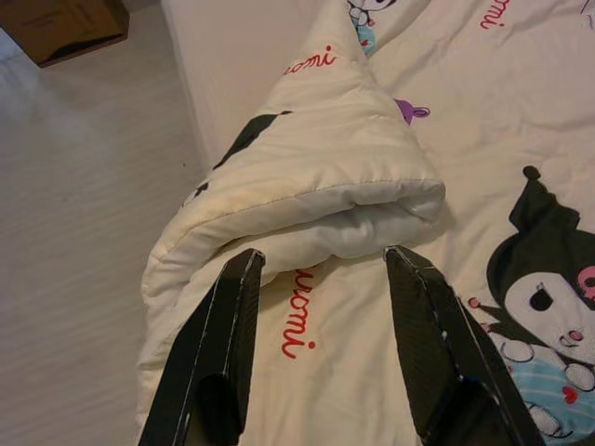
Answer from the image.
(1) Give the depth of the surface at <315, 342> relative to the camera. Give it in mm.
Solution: 388
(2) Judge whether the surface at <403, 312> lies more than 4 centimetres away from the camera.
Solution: yes
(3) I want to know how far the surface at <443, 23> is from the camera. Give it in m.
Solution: 0.609
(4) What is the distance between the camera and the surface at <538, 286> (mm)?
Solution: 385
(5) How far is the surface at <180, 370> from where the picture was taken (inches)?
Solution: 2.7
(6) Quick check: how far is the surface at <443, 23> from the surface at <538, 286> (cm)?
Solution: 44.4
